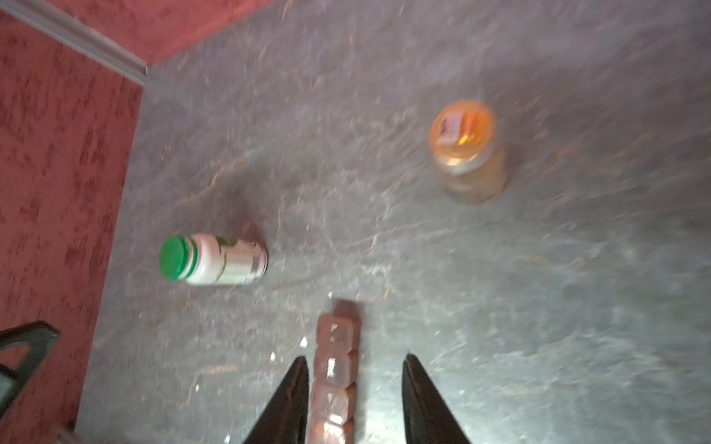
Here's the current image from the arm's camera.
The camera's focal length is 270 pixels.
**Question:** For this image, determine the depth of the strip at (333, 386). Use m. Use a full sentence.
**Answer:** From the viewpoint of this photo, the strip at (333, 386) is 0.258 m away.

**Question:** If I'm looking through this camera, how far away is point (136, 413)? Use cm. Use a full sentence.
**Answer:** The distance from the camera to point (136, 413) is 42.7 cm.

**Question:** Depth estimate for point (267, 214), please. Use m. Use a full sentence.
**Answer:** From the lens, point (267, 214) is about 0.365 m away.

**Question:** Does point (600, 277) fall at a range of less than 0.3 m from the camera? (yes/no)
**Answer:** Yes.

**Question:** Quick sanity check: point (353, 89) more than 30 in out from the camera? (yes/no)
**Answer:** No.

